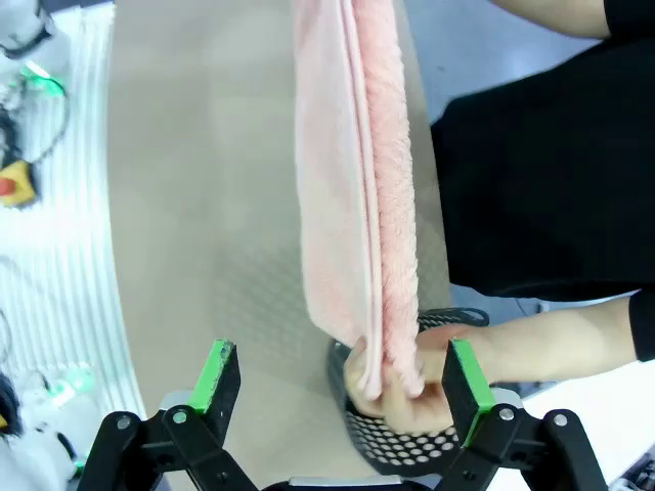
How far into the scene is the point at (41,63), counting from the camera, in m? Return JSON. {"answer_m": 0.539}
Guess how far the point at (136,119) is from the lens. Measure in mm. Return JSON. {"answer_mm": 545}
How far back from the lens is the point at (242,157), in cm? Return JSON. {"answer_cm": 59.3}
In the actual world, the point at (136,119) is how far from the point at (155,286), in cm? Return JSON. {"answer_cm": 28.8}
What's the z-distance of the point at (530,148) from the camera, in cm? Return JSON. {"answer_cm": 48.0}
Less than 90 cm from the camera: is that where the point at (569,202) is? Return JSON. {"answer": true}
